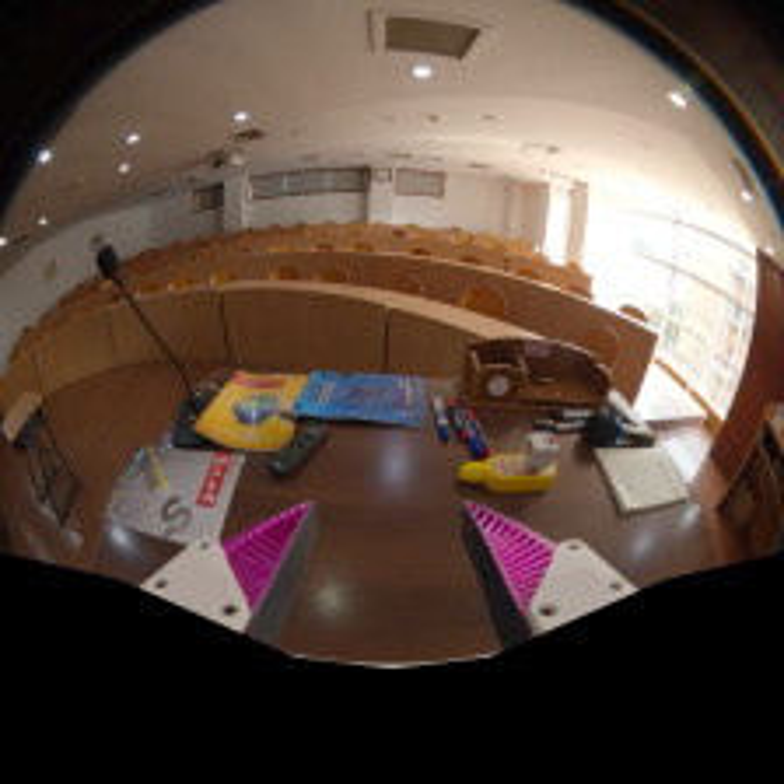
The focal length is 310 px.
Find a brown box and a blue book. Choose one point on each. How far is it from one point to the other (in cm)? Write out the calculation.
Brown box: at (537, 369), depth ≈ 74.5 cm
Blue book: at (358, 397), depth ≈ 69.4 cm
Offset in the image plane ≈ 46.4 cm
Depth offset = 74.5 - 69.4 = 5.1 cm
Total distance = √(offset in the image plane² + depth offset²) = √(46.4² + 5.1²) = 46.7 cm
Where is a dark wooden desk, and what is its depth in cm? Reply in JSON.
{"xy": [386, 579], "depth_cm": 33.8}
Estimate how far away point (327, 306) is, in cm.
214.1
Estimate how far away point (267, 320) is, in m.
2.411
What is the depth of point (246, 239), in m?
4.426
